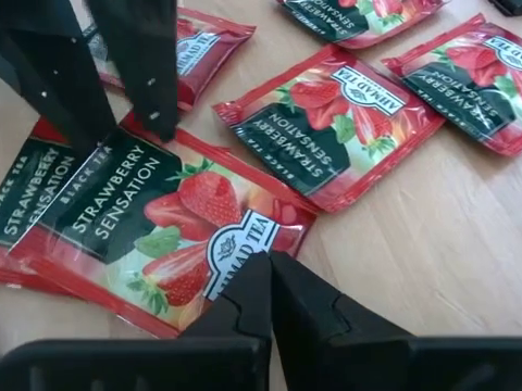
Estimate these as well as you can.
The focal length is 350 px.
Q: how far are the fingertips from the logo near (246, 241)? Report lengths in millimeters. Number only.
9
